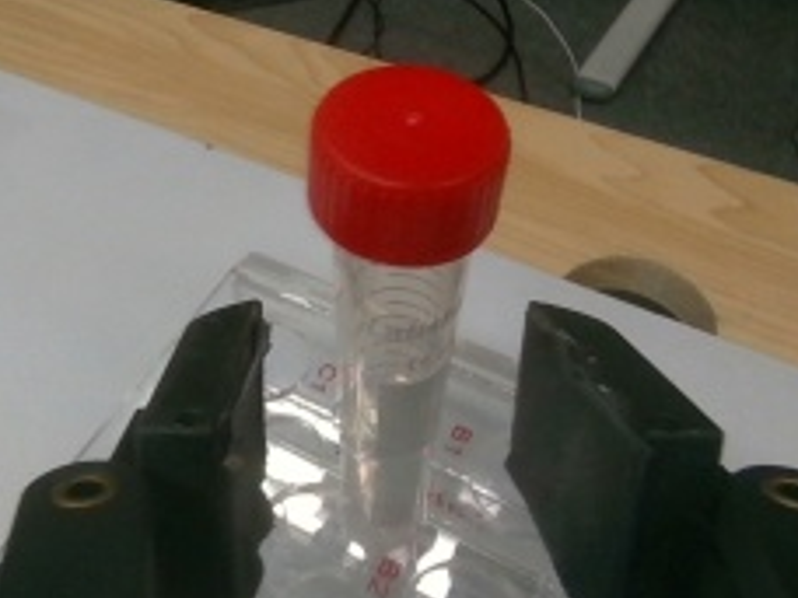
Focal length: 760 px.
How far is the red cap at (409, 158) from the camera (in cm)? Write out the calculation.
Real size ≈ 2.1 cm
Edge pixels: (409, 68), (409, 264)
Apparent size = 264 - 68 = 196 px
Depth = focal length * real size / apparent size = 760 * 2.1 / 196 = 8.1 cm
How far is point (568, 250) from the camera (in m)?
0.26
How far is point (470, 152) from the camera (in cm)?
7.5
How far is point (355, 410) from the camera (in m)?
0.11
